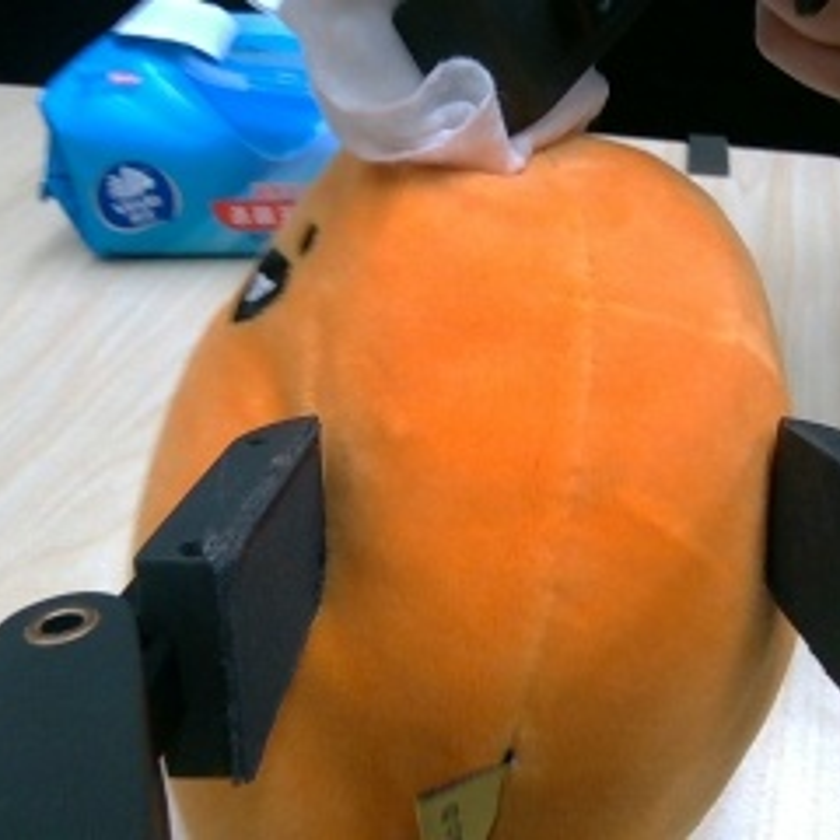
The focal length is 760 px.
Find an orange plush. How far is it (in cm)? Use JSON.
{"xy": [509, 323], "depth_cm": 8.5}
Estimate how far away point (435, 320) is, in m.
0.093
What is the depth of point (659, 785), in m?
0.087
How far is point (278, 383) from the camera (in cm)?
9.7
